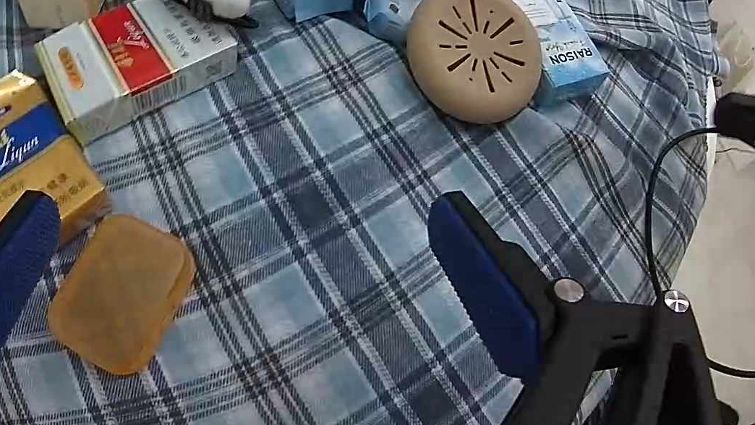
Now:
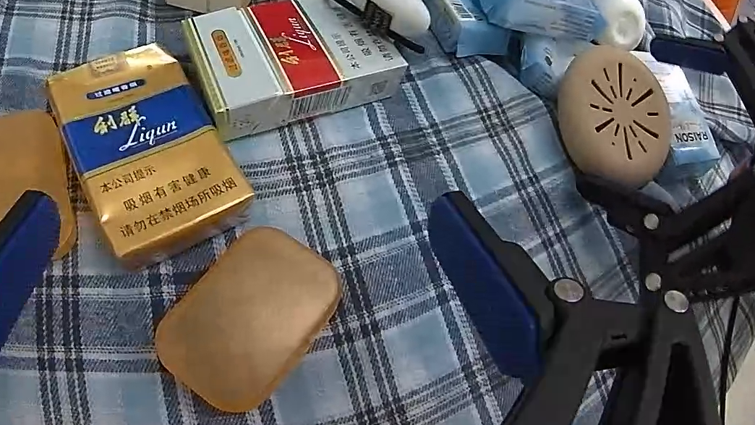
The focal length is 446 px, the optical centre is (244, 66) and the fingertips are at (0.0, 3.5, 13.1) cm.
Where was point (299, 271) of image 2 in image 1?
[153, 248]
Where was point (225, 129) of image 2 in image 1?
[81, 134]
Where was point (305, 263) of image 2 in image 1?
[157, 241]
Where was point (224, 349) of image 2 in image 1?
[107, 323]
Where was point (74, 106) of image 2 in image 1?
out of view
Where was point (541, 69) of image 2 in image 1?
[386, 18]
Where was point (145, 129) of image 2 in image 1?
[15, 149]
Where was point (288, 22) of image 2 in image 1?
[123, 26]
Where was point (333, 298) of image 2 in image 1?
[182, 268]
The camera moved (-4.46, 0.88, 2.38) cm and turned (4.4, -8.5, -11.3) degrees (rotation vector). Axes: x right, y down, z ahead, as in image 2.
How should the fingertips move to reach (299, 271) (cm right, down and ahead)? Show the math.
Same point in image 1: (153, 248)
Lens distortion: too large to triangulate
Depth ≈ 13.3 cm
Right of the camera ≈ 1.8 cm
Down from the camera ≈ 6.6 cm
From the fingertips = (right, down, depth) − fingertips = (1.8, 6.6, 13.3) − (0.0, 3.5, 13.1) = (1.8, 3.1, 0.2) cm
Is that point where the fingertips would close? no
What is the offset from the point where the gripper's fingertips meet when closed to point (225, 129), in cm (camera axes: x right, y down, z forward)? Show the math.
Same point in image 1: (81, 134)
Lens distortion: too large to triangulate
Depth ≈ 17.9 cm
Right of the camera = (x − centre x) × depth / focal length = (225 − 244) × 17.9 / 446 = -0.8 cm
Down from the camera = (y − centre y) × depth / focal length = (129 − 66) × 17.9 / 446 = 2.5 cm
From the fingertips = (right, down, depth) − fingertips = (-0.8, 2.5, 17.9) − (0.0, 3.5, 13.1) = (-0.8, -1.0, 4.8) cm
Is that point where the fingertips would close? no
